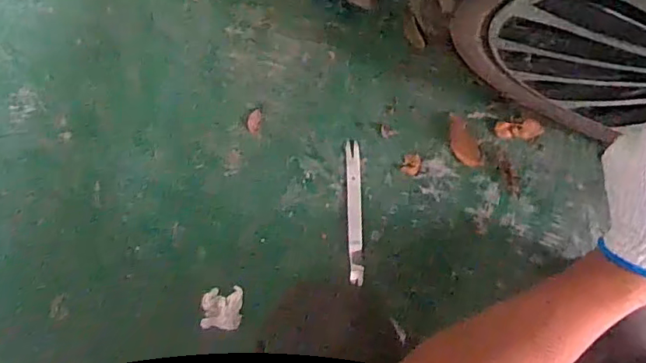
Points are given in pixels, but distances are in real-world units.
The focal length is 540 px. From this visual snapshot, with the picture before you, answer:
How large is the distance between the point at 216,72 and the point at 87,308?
0.482 metres

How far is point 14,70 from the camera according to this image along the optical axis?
1090 millimetres

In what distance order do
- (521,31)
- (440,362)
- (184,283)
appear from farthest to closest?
(184,283), (521,31), (440,362)

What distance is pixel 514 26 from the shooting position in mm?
489

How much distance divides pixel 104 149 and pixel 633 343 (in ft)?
2.866

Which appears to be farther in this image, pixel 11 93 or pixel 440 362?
pixel 11 93

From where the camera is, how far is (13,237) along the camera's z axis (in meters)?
1.030

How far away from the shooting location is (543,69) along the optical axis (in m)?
0.587

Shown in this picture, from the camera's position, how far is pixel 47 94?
3.377 feet

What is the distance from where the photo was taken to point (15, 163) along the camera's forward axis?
1061 millimetres

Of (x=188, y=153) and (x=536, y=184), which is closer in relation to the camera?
(x=536, y=184)

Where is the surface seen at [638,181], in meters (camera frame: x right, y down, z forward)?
(0.199, 0.000, 0.338)

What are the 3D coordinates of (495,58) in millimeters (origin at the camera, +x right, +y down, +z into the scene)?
(188, -134, 584)

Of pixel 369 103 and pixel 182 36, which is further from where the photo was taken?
pixel 182 36

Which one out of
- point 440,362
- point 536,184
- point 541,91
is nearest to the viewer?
point 440,362

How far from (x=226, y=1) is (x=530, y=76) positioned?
57.0 cm

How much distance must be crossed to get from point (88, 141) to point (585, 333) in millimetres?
901

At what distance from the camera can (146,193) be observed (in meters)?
0.967

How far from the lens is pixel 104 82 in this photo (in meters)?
0.988

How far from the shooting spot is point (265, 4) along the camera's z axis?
0.937 metres

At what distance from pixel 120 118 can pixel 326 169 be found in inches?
15.58

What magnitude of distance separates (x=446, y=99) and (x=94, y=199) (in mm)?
650

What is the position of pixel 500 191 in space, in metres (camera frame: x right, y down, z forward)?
(0.273, 0.015, 0.822)
